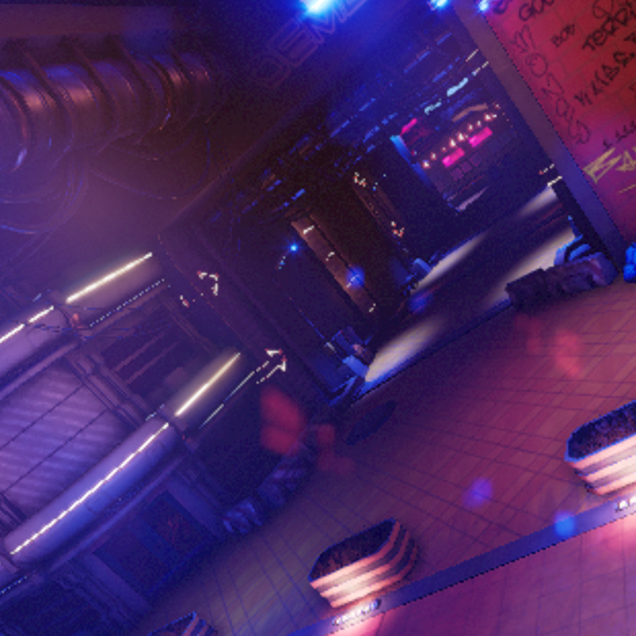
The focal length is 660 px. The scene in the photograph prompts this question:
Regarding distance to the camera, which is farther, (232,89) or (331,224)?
(331,224)

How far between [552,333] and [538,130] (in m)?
5.35

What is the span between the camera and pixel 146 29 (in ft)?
60.1

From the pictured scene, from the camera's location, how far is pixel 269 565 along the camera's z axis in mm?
17726

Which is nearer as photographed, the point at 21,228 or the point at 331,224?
the point at 21,228

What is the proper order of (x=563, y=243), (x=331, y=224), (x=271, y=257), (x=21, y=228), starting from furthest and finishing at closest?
(x=331, y=224) → (x=271, y=257) → (x=563, y=243) → (x=21, y=228)

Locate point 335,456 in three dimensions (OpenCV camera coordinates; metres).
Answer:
(0.70, 4.68, 21.82)

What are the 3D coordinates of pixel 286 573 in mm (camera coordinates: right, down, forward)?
(-721, 6492, 16452)

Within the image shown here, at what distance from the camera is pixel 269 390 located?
26.5 m

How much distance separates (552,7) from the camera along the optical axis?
15802mm

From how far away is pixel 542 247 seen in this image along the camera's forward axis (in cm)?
2608

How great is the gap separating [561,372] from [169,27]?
1362 cm

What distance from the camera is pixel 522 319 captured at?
20.2 metres

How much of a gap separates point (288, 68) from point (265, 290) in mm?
10676

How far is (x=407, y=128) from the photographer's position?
56247mm

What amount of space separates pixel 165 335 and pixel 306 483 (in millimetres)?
8060

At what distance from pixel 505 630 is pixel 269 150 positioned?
1983 cm

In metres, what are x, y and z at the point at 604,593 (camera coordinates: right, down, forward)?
(3.88, 3.76, 8.05)

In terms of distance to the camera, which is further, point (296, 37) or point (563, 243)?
point (563, 243)

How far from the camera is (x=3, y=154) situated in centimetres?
1361

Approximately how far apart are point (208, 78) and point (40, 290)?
847 centimetres

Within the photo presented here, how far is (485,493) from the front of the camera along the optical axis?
41.5ft

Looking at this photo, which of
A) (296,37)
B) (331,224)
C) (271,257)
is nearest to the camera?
(296,37)
